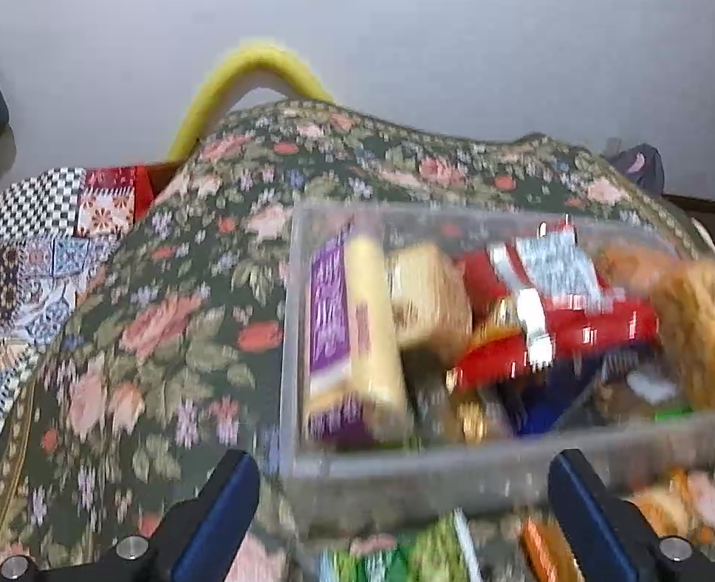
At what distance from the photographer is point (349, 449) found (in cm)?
16.1

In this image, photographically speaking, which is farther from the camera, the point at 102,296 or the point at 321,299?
the point at 102,296

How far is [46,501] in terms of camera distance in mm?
230

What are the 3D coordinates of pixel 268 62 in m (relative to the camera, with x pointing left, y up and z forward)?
(0.268, 0.660, 1.179)

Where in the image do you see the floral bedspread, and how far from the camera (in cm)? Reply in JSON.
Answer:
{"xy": [146, 376], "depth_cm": 24.8}

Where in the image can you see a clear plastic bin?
(479, 458)

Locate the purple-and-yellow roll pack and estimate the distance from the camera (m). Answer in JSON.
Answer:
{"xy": [349, 339], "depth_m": 0.177}

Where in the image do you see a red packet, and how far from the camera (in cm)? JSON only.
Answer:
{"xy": [552, 317], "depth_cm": 17.9}

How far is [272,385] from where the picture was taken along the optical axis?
244 mm

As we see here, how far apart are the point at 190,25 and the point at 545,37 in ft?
3.504

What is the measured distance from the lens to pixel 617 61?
1.255m

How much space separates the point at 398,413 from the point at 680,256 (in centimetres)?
41.7

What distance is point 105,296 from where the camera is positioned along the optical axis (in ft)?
1.133

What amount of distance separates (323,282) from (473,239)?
10.6cm

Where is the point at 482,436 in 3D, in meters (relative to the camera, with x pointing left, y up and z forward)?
(-0.055, -0.064, 0.189)

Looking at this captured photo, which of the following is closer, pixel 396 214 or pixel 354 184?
pixel 396 214

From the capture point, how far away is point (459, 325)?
198mm

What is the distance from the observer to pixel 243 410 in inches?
9.12

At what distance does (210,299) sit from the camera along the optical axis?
293 millimetres

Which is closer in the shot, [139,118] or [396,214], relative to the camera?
[396,214]

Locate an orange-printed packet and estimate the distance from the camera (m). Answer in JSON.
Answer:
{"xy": [548, 572], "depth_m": 0.159}

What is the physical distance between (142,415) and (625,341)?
246 mm
